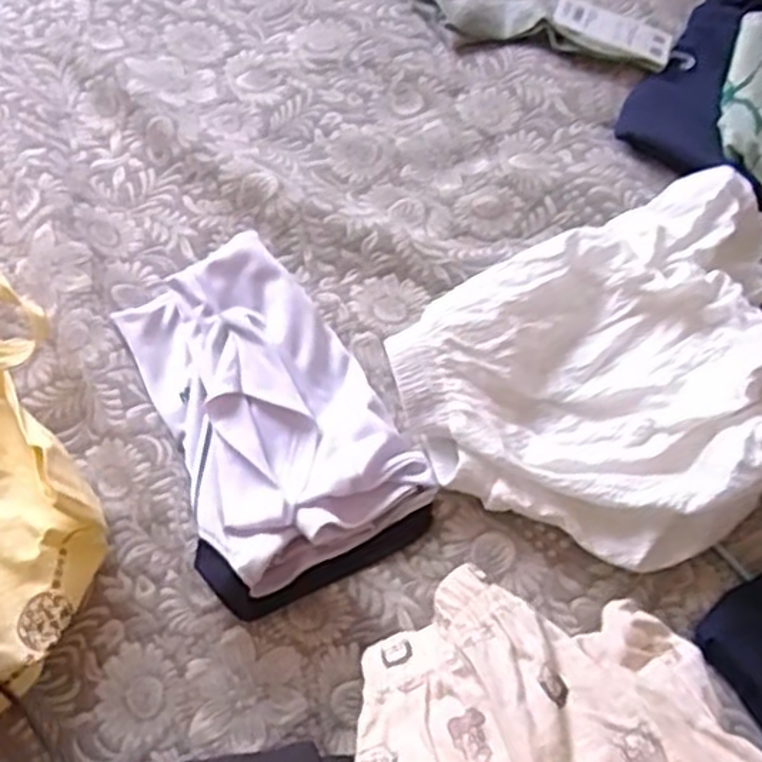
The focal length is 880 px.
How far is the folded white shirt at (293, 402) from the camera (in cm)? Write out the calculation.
Opposite edges: (170, 278), (353, 574)
Actual size ≈ 23.6 cm
Apparent size = √((353 − 170)² + (574 − 278)²) = 348 px
Depth = focal length × actual size ÷ apparent size = 880 × 23.6 ÷ 348 = 59.7 cm
